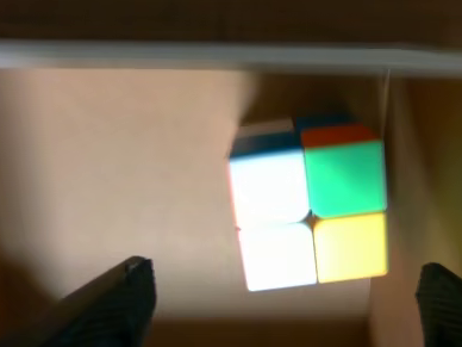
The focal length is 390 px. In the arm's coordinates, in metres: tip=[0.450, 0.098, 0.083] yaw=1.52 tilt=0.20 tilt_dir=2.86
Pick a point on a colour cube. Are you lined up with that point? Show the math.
Colour cube: at (306, 162)
Where the gripper would land: (278, 226)
Offset right in the image ≈ 0.009 m
Offset up in the image ≈ 0.022 m
Image right, in the arm's axes = (cos(yaw), sin(yaw)) = (cos(1.52), sin(1.52)) = (0.051, 0.999)
Image up, in the arm's axes = (-sin(yaw), cos(yaw)) = (-0.999, 0.051)
Move = offset right · image right + offset up · image up = 0.009 · (0.051, 0.999) + 0.022 · (-0.999, 0.051) = (-0.022, 0.010) m
Target = tip + move = (0.450, 0.098) + (-0.022, 0.010) = (0.428, 0.108) m
Length of the move = √((-0.022)² + 0.010²) = 0.024 m
Lined up (within 0.02 m)? 0.024 ≥ 0.02, so no
